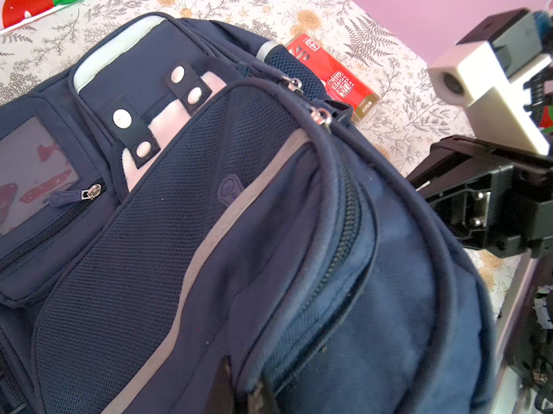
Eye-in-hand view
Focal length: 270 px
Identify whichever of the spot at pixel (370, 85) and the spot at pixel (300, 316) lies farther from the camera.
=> spot at pixel (370, 85)
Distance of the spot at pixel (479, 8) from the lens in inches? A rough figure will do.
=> 20
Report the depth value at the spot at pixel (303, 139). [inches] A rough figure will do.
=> 4
